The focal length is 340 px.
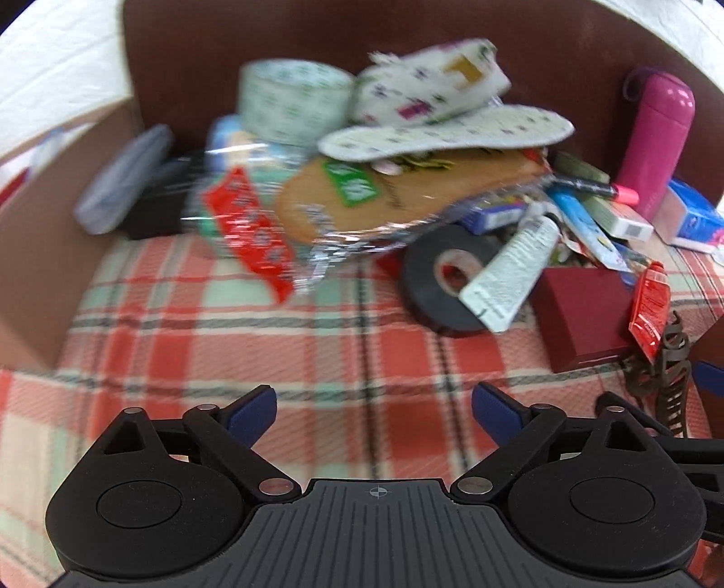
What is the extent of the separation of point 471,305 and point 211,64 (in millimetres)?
310

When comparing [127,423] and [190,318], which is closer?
[127,423]

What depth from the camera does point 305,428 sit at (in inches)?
6.90

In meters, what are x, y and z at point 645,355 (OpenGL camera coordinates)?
(0.198, -0.035, -0.187)

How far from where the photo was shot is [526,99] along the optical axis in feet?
0.88

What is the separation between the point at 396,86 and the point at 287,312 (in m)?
0.18

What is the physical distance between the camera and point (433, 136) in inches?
8.23

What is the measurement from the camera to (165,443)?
7.8 cm

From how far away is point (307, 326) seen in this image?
21.5 cm

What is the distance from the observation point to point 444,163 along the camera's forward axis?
8.50 inches

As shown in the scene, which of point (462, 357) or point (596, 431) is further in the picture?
point (462, 357)

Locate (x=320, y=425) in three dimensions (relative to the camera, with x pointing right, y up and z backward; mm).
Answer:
(-31, -65, -177)

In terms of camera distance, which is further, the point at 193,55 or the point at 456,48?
the point at 193,55

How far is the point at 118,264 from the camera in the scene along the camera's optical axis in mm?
235

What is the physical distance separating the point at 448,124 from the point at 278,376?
22.4 centimetres

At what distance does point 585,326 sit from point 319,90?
9.68 inches

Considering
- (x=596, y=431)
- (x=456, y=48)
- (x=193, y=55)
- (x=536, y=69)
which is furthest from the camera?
(x=536, y=69)

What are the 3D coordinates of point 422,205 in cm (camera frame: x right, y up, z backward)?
(2.9, 6.3, -20.0)

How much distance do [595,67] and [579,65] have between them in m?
0.02

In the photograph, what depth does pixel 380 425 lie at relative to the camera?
0.18 metres

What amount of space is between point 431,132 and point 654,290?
0.22m

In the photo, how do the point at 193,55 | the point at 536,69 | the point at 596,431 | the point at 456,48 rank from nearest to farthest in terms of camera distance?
the point at 596,431, the point at 456,48, the point at 193,55, the point at 536,69

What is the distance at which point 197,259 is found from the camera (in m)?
0.24
